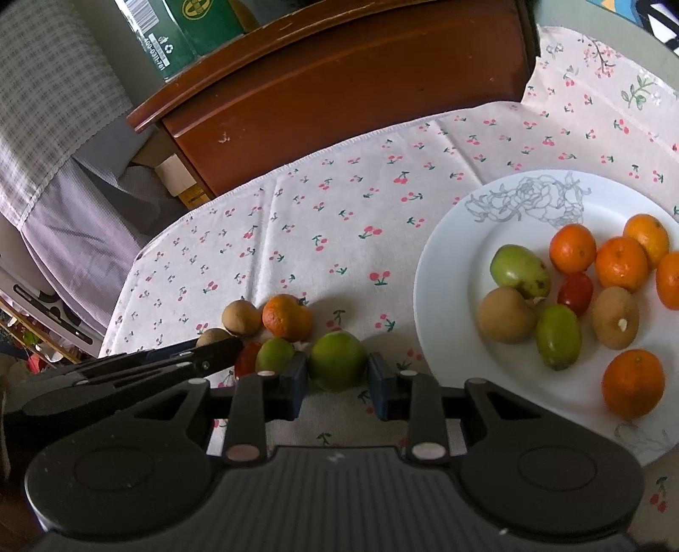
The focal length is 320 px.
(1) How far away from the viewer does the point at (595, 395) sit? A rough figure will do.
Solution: 0.11 metres
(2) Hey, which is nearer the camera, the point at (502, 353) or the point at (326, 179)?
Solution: the point at (502, 353)
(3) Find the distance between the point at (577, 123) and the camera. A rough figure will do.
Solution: 0.21 metres
